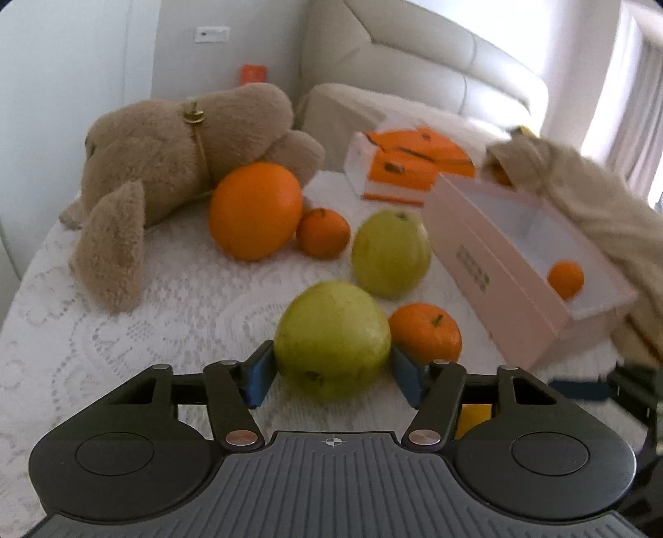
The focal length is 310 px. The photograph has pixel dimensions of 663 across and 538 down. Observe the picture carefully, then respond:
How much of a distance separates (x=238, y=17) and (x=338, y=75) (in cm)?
59.5

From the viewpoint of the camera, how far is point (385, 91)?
1289 millimetres

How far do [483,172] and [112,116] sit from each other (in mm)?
491

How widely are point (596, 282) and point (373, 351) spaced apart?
328 mm

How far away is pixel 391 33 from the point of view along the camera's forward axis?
1.144 m

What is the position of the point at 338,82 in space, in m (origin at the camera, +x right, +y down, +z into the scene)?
(0.031, -0.871, 1.208)

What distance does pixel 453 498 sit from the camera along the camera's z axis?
41mm

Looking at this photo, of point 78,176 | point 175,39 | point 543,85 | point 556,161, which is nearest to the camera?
point 556,161

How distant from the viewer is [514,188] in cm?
39.3

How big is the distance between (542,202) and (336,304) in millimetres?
373

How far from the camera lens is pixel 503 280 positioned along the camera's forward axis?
20.5 centimetres

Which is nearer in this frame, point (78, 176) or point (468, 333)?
point (468, 333)

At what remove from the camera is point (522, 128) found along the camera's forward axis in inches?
60.88

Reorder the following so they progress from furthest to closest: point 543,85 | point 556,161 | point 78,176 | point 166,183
point 543,85 > point 78,176 > point 556,161 > point 166,183

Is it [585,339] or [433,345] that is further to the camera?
[585,339]

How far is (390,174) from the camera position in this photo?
327 millimetres

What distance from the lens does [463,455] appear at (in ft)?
0.170

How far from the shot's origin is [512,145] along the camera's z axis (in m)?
0.379

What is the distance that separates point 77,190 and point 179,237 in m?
0.657

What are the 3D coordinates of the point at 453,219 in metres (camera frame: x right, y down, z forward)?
(0.110, -0.050, 0.262)

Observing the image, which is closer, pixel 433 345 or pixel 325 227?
pixel 433 345

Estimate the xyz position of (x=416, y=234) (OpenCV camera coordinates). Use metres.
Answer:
(0.056, -0.027, 0.197)

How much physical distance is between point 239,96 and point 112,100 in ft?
3.096
